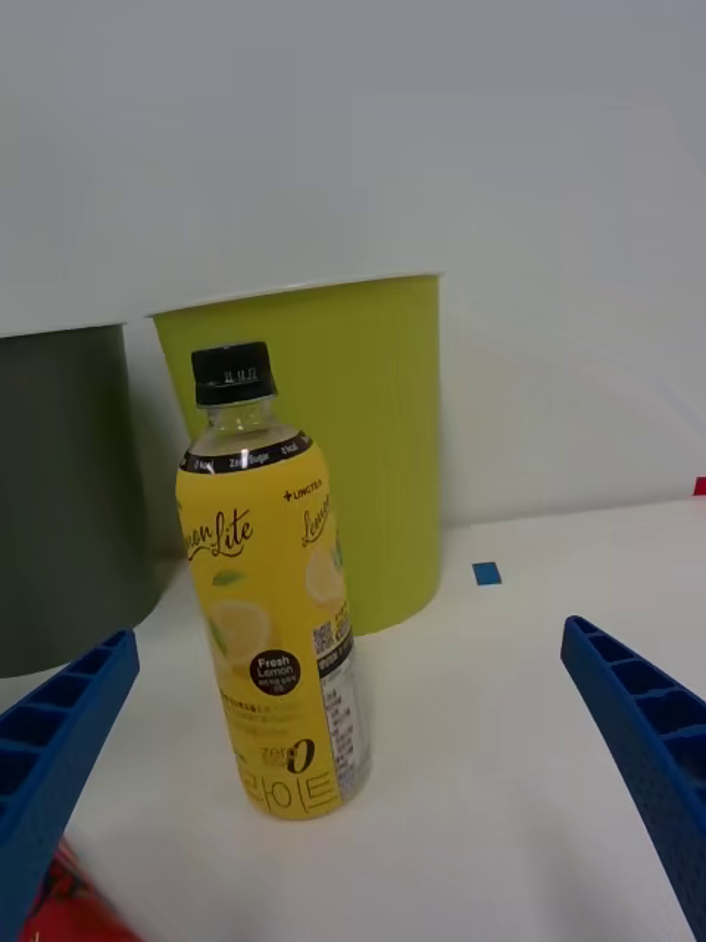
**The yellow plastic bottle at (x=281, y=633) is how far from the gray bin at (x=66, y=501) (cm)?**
24.1

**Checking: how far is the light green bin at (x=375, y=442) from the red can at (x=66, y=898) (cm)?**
25.5

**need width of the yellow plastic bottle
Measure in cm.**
6.0

